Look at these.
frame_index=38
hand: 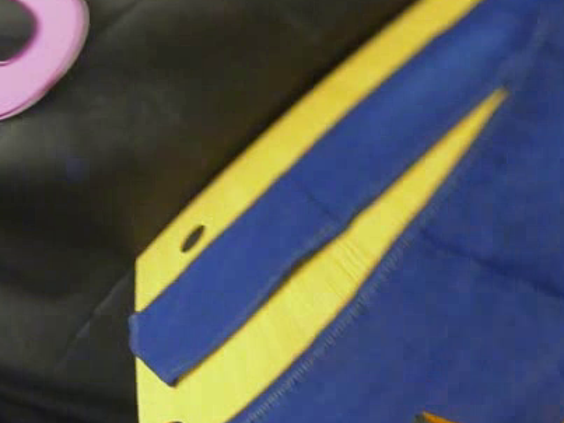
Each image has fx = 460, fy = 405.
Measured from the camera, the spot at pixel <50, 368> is 73.6 cm away.
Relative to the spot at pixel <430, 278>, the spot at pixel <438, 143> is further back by 11.4 cm.
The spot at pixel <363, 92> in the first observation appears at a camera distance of 62.6 cm.
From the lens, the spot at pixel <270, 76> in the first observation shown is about 71.1 cm away.
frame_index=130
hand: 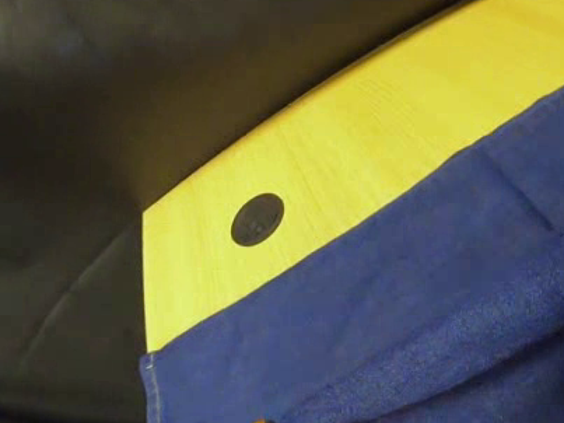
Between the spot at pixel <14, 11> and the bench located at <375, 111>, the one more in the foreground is the spot at pixel <14, 11>.
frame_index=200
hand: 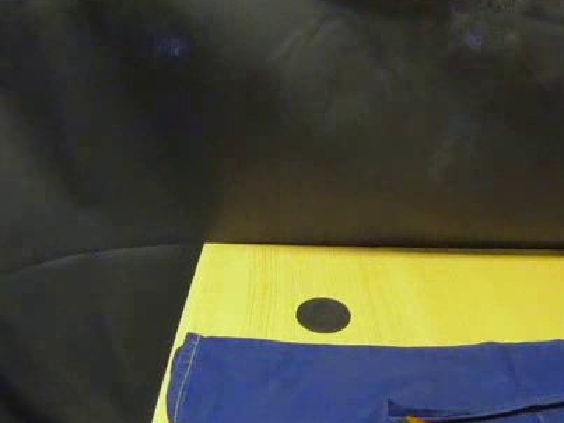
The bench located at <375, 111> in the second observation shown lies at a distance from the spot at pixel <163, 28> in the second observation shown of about 20.5 cm.
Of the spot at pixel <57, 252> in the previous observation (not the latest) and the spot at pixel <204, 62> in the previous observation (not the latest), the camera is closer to the spot at pixel <204, 62> in the previous observation (not the latest).
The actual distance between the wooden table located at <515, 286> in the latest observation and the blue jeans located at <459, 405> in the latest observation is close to 22.8 cm.
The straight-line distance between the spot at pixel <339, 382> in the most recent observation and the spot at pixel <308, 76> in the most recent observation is 31.3 cm.
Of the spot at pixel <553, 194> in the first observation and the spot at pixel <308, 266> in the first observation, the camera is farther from the spot at pixel <308, 266> in the first observation.
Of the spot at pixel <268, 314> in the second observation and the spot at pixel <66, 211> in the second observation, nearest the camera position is the spot at pixel <268, 314> in the second observation.
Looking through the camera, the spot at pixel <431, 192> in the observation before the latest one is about 28.4 cm away.
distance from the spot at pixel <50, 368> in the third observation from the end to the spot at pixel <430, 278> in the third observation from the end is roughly 76.4 cm
